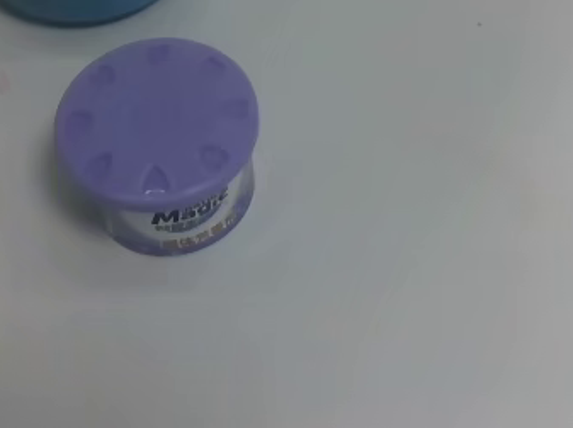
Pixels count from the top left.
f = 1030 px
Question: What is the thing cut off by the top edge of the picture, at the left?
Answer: A blue object with a curved edge

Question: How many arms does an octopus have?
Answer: Eight arms

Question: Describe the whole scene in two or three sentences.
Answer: A round tub with a purple lid and a printed label stands on a plain, pale surface, towards the upper left. Part of a blue object with a curved edge shows at the top left. The rest of the surface is mostly empty.

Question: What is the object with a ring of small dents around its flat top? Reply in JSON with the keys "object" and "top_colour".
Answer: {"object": "round tub with a lid", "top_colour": "purple"}

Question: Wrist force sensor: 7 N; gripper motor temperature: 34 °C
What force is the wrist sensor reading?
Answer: The wrist force sensor reads 7 N.

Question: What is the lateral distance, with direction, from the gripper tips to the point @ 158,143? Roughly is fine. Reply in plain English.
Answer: Maybe 5 cm to the left.

